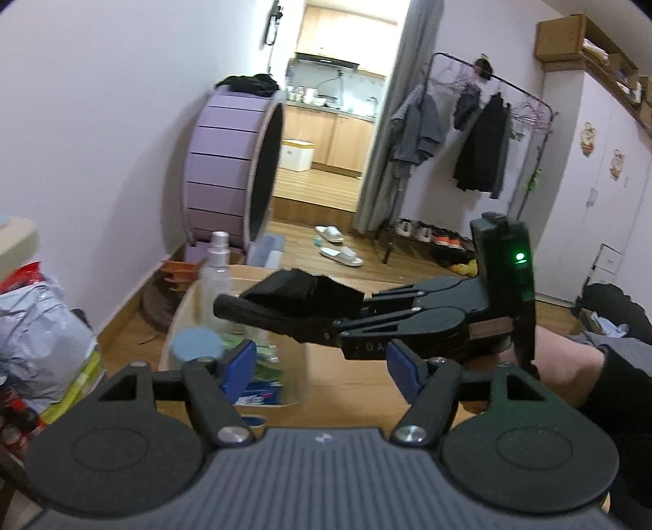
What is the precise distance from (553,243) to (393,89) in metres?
1.619

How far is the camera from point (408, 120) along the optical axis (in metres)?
1.657

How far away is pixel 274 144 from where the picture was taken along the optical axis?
1.672m

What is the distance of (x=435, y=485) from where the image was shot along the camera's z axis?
45 mm

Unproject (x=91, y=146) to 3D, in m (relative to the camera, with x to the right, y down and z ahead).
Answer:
(-0.647, -0.356, 0.611)

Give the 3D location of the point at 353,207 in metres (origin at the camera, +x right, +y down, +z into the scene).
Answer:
(0.249, -0.538, 2.425)

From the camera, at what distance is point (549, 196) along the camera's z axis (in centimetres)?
170.1

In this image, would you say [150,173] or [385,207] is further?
[385,207]

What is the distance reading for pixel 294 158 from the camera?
3.212 m

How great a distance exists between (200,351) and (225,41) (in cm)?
165.8

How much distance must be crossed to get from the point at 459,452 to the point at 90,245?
100.3 cm

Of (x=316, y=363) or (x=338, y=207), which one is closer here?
(x=316, y=363)

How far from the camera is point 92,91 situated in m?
0.517

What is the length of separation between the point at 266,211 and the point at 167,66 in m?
1.076

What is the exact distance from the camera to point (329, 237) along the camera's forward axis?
6.920ft

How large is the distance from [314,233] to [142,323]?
4.693 feet

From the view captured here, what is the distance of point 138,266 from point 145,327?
9.81 inches

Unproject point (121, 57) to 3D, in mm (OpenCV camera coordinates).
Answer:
(-586, -628, 562)

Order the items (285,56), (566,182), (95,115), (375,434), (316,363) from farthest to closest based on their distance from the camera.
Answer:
(285,56), (566,182), (95,115), (316,363), (375,434)

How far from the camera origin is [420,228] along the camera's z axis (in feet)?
6.678

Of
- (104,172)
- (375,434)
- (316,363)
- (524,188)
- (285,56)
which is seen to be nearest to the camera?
(375,434)

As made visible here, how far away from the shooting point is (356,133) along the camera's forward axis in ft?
11.063
